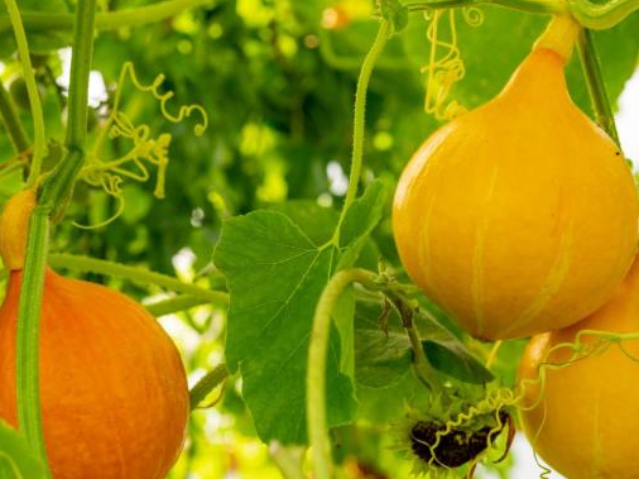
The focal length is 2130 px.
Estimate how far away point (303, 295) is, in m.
1.368
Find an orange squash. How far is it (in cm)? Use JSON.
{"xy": [86, 384], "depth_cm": 129.7}
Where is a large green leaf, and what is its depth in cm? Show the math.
Location: (278, 321)
Edges: (260, 212), (296, 442)
Span in pixels = √((296 - 260)² + (442 - 212)²) = 233 px
Real span ≈ 15.0 cm
Distance from the camera = focal length · real span / span in pixels = 2130 · 15.0 / 233 = 137.1 cm
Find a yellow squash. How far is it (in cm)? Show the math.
Location: (519, 205)
Edges: (486, 336), (567, 18)
Span in pixels = √((567 - 486)² + (336 - 18)²) = 328 px
Real span ≈ 20.4 cm
Distance from the camera = focal length · real span / span in pixels = 2130 · 20.4 / 328 = 132.5 cm
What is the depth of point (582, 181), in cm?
131.5
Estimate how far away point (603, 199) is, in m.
1.319
